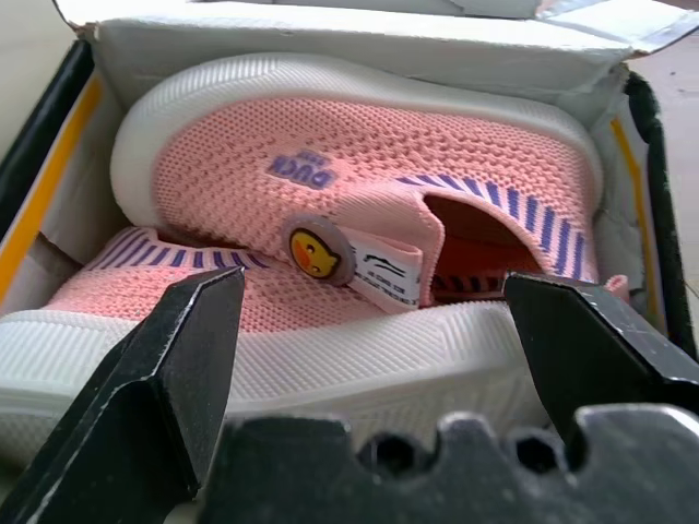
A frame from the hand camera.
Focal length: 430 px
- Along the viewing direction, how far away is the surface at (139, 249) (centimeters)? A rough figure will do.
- Somewhere near 13 centimeters.
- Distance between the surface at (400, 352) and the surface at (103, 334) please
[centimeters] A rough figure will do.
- Best guess: 7 centimeters.
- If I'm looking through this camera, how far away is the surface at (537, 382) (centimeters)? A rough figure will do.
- 8 centimeters, roughly.
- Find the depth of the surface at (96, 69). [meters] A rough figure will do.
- Roughly 0.14 meters.
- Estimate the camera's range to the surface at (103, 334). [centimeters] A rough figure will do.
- It's about 10 centimeters away.
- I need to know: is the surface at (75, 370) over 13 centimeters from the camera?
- No
